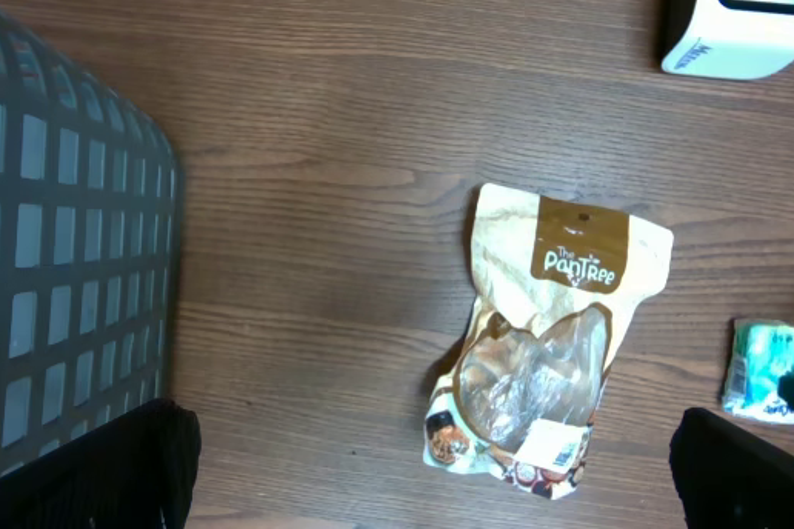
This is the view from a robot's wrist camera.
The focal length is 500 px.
Question: If someone crossed the barcode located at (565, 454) over to the gripper's opposite side, would it move left or right as seen by the camera?
1: left
2: right
Answer: 1

Question: With y measured upward from the image's bottom edge, which of the packet located at (568, 259) or the barcode comes first when sorting by y ascending?
1: the packet
2: the barcode
Answer: 2

Question: One statement says the grey basket located at (59, 177) is right of the image centre; another says it is left. Which should be rejected, the first or the second?
1: the first
2: the second
Answer: 1

Question: Turning the image 90 degrees clockwise, in which half would the grey basket located at (59, 177) land, top or bottom?
1: top
2: bottom
Answer: 1

Question: If the camera wanted to lean toward the barcode, which way would it lean, right or left?
1: right
2: left
Answer: 1

